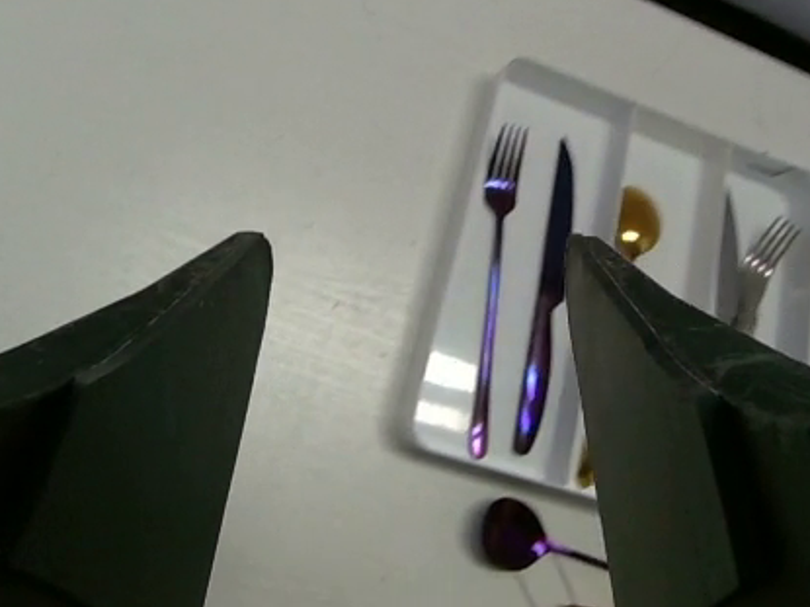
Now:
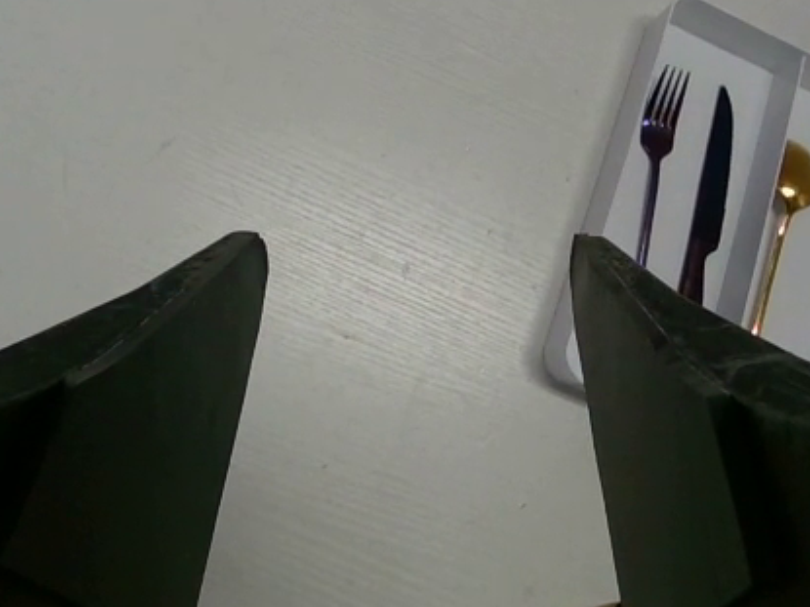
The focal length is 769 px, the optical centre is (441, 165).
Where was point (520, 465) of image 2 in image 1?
[377, 537]
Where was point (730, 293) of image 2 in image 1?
hidden
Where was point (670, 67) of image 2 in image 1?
[508, 124]
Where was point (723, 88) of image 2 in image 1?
[562, 142]
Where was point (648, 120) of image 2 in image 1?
[492, 179]
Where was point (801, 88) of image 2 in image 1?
[635, 134]
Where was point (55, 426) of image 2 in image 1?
on the gripper
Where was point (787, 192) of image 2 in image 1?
[629, 237]
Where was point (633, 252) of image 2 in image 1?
[482, 311]
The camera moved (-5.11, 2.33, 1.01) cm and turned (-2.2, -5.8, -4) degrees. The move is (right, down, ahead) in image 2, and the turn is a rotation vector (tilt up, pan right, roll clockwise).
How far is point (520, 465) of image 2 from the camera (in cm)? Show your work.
In image 1: (377, 537)
Lens distortion: small
Without the rotation = (377, 537) rotated by (2.2, 5.8, 4) degrees = (431, 497)
Shift in x = 431 - 520 = -89 px
Pixels from centre = 431 - 441 = -10 px
Depth = (focal length * move right - pixels from centre * move ahead) / shift = (769 * (-5.11) - (-10) * 1.01) / (-89) = (-3929.59 - (-10.1)) / (-89) = -3919.49 / (-89) = 44.0 cm
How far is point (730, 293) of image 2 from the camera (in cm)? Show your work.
In image 1: hidden, so can't triangulate
Depth by eye ≈ 48.7 cm
